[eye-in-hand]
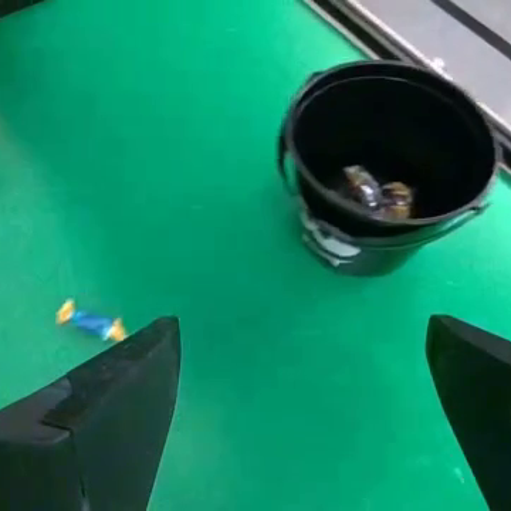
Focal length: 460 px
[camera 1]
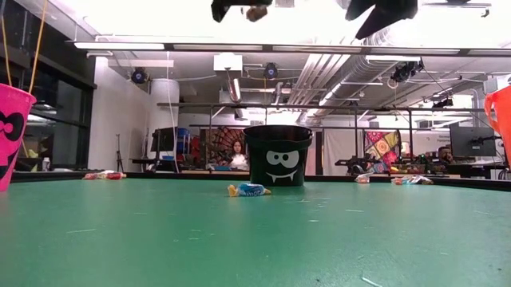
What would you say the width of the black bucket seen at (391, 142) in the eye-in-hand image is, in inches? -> roughly 5.8 inches
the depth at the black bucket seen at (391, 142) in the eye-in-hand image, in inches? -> The black bucket seen at (391, 142) in the eye-in-hand image sits about 15.7 inches away.
